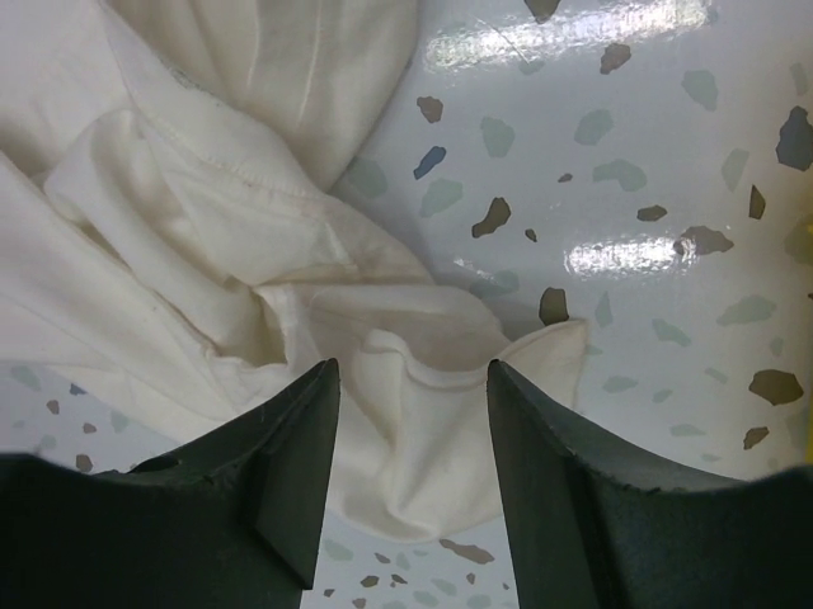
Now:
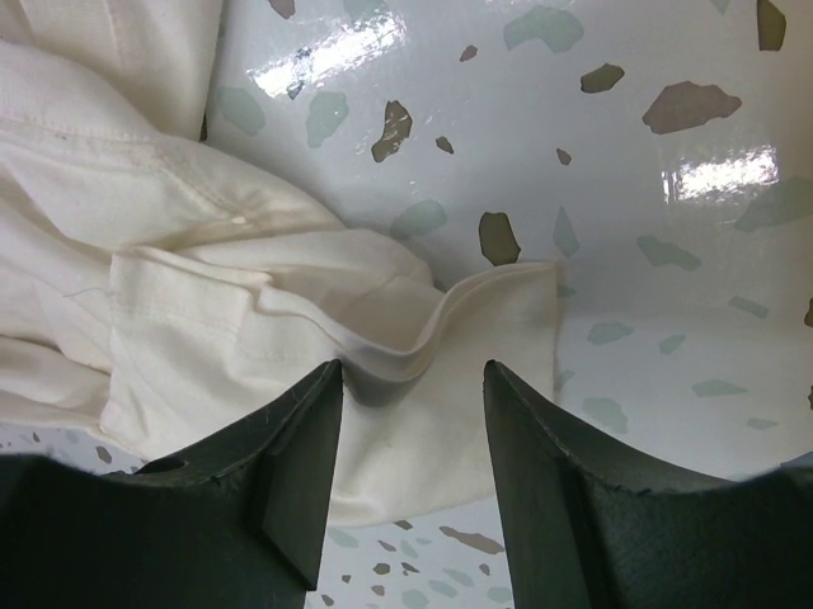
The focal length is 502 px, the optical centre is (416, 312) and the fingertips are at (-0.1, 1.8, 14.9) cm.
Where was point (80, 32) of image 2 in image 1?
[280, 105]
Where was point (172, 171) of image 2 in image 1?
[331, 225]
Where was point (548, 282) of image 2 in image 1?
[580, 339]
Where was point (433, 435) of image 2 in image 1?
[483, 461]
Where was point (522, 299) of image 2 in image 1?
[561, 351]
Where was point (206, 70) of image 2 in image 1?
[357, 145]
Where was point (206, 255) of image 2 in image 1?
[313, 292]
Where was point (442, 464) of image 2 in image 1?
[487, 485]
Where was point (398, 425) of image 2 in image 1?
[455, 453]
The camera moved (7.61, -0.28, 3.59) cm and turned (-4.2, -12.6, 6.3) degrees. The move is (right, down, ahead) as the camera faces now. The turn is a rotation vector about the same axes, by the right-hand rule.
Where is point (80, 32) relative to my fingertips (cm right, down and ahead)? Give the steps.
Same point in image 1: (280, 105)
Lens distortion: small
Without the rotation = (280, 105) rotated by (4.2, 12.6, -6.3) degrees = (367, 80)
Parallax in x = 367 − 80 = 287 px
Pixels from centre = 367 − 416 = -49 px
Depth = (focal length × move right − pixels from centre × move ahead) / parallax = (502 × 7.61 − (-49) × 3.59) / 287 = (3820.22 − (-175.91)) / 287 = 3996.13 / 287 = 13.9 cm
Right of the camera ≈ -9.5 cm
Down from the camera ≈ -7.9 cm
From the fingertips = (right, down, depth) − fingertips = (-9.5, -7.9, 13.9) − (-0.1, 1.8, 14.9) = (-9.4, -9.7, -1.0) cm
Is that point where the fingertips would close? no
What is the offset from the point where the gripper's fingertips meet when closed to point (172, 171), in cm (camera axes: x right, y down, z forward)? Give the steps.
Same point in image 1: (331, 225)
Lens distortion: small
Without the rotation = (331, 225) rotated by (4.2, 12.6, -6.3) degrees = (431, 192)
Parallax in x = 431 − 172 = 259 px
Pixels from centre = 431 − 416 = 15 px
Depth = (focal length × move right − pixels from centre × move ahead) / parallax = (502 × 7.61 − 15 × 3.59) / 259 = (3820.22 − 53.85) / 259 = 3766.37 / 259 = 14.5 cm
Right of the camera = (x − centre x) × depth / focal length = (172 − 416) × 14.5 / 502 = -7.0 cm
Down from the camera = (y − centre y) × depth / focal length = (171 − 312) × 14.5 / 502 = -4.1 cm
From the fingertips = (right, down, depth) − fingertips = (-7.0, -4.1, 14.5) − (-0.1, 1.8, 14.9) = (-6.9, -5.9, -0.4) cm
Is that point where the fingertips would close? no
